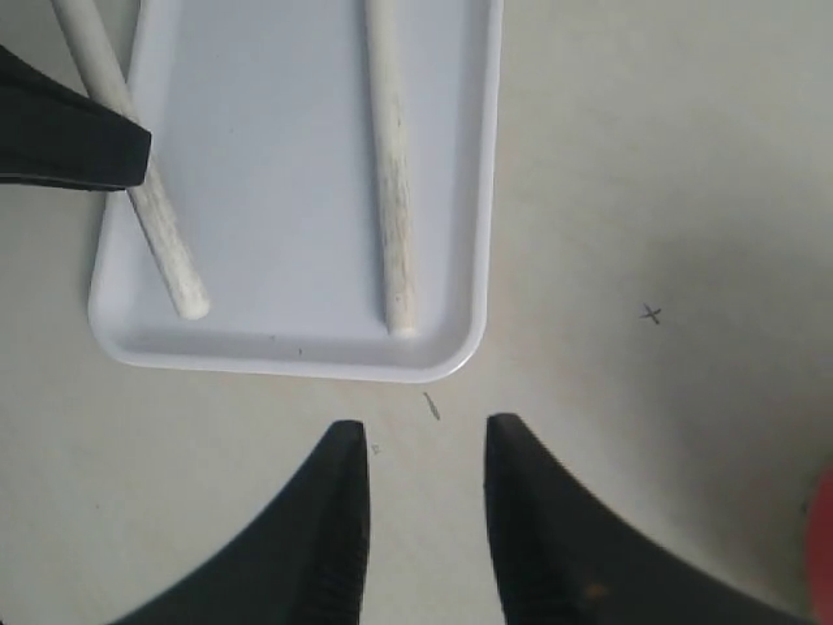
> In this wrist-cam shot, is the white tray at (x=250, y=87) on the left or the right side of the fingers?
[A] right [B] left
B
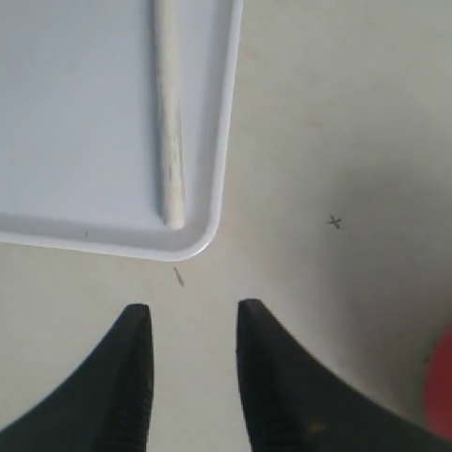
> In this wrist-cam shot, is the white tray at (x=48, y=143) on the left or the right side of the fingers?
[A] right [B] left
B
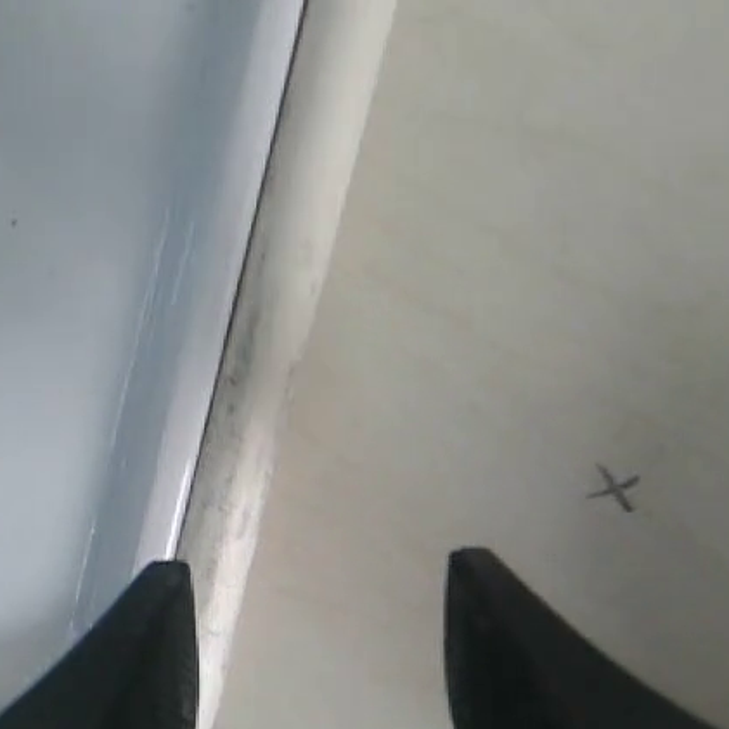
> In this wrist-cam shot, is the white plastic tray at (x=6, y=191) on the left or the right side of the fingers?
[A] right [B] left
B
